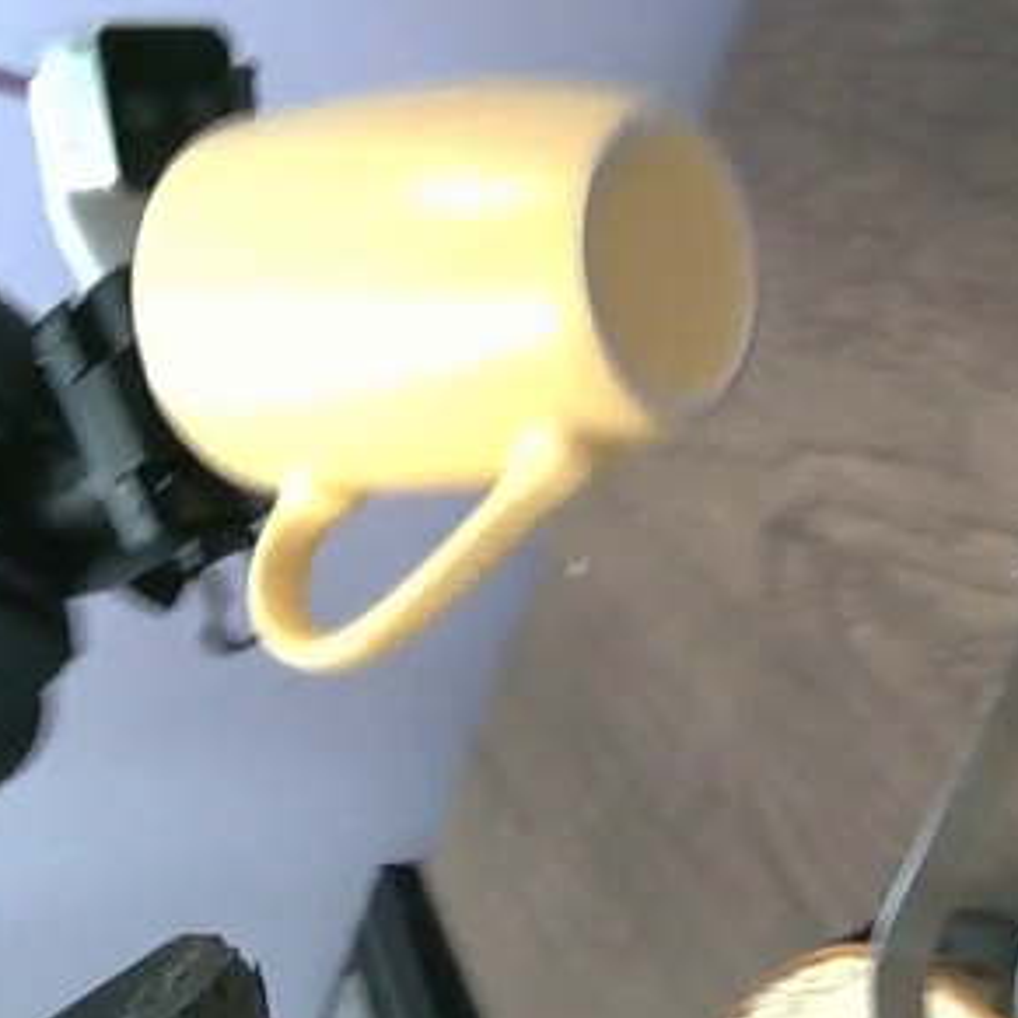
Operator: I'd like the real length of the yellow mug, please. Answer in millimeters.
Robot: 118
Operator: What gripper opening do I need for the yellow mug, in millimeters?
Robot: 84
Operator: Give the depth of the yellow mug relative to the camera. Answer in millimeters.
Robot: 225
